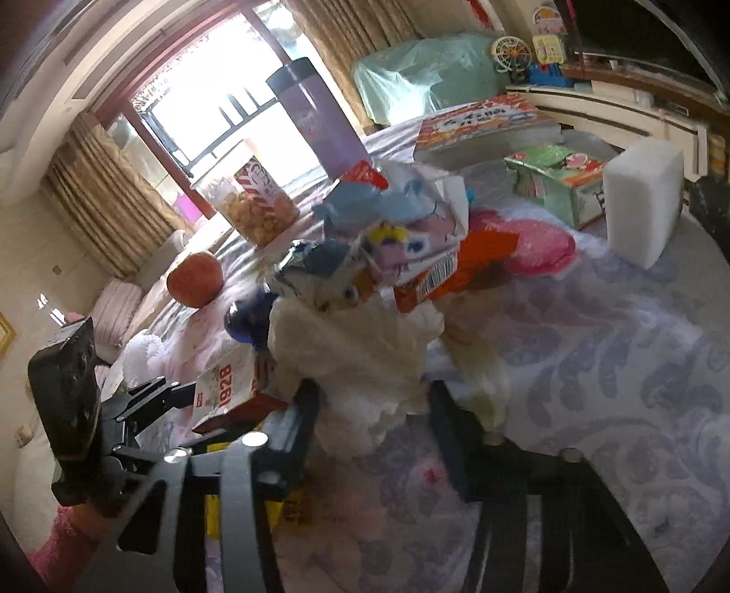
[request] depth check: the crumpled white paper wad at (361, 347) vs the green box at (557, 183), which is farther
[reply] The green box is further away.
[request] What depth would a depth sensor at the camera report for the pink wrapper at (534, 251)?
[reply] The camera is 12.1 centimeters from the pink wrapper at (534, 251).
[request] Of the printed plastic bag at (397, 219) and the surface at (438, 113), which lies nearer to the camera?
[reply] Pretty sure it's the printed plastic bag at (397, 219).
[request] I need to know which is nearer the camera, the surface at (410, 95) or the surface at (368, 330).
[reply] I'd say the surface at (368, 330).
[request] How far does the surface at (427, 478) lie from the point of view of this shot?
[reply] Somewhere near 10.1 centimeters.
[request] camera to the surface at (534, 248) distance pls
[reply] 12.2 centimeters or so.
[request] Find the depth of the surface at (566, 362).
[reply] It's roughly 9.9 centimeters from the lens.
